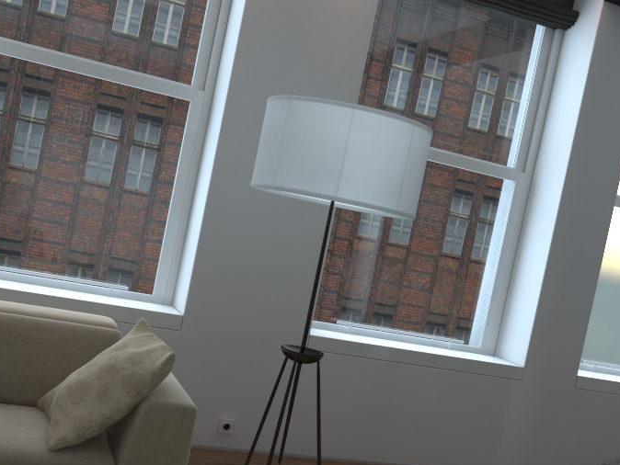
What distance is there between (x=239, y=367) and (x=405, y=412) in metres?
1.03

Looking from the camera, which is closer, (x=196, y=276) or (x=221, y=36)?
(x=196, y=276)

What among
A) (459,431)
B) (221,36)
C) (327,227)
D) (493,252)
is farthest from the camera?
(493,252)

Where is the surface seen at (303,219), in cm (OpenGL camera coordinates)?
(-4, 7, -431)

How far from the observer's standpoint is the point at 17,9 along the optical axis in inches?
162

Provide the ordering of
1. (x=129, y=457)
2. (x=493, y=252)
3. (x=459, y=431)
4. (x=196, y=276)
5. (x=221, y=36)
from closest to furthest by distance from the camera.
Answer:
(x=129, y=457) → (x=196, y=276) → (x=221, y=36) → (x=459, y=431) → (x=493, y=252)

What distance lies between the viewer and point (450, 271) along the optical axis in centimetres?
501

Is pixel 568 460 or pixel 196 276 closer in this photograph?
pixel 196 276

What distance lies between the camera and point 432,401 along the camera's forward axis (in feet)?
15.3

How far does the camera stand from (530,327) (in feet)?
16.0

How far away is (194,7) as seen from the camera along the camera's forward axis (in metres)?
4.41

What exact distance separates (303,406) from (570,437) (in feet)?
5.90

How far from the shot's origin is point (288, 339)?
4336mm

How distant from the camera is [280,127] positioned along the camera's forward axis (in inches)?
125

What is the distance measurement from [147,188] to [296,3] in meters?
1.24

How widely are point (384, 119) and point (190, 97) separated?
163 cm

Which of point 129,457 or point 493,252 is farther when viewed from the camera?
point 493,252

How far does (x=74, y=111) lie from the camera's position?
4.21 m

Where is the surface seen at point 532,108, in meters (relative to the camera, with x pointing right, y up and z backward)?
(1.40, 0.78, -5.15)

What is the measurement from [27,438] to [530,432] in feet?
10.7

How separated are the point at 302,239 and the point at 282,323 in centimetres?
46

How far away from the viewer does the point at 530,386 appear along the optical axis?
488 cm

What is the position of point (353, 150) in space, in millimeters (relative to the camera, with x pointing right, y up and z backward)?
(163, 306, -3056)
